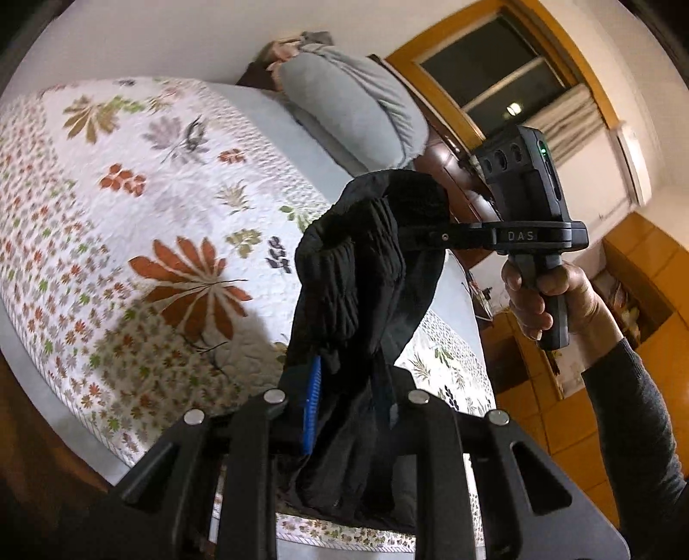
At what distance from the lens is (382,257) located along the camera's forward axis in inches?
4.51

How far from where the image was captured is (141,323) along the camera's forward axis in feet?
0.697

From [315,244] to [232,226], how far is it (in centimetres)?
34.7

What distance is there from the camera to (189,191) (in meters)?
0.363

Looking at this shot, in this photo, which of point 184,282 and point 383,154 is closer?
point 184,282

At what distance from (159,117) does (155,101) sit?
7.0 cm

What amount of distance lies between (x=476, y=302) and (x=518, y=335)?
2.008ft

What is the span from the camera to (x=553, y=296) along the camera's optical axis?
0.594ft

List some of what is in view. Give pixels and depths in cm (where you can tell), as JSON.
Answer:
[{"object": "wood-framed window", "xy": [507, 68]}, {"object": "floral quilt", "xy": [141, 207], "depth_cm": 26.6}, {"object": "grey pillow", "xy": [357, 108], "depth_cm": 92.4}, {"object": "black pants", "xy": [344, 275], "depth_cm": 11.4}]

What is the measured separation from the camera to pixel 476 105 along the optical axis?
62.44 inches

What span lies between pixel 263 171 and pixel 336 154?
0.577 meters

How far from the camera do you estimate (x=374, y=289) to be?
0.114 m

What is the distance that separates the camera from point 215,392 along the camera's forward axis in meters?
0.244

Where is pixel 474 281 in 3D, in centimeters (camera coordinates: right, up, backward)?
(113.8, 1.1, -214.8)

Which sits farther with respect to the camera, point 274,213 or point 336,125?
point 336,125

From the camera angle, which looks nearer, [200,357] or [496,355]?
[200,357]

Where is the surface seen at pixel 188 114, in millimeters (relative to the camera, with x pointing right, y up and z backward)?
(-372, 397, -441)

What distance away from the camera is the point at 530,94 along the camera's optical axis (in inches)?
53.84
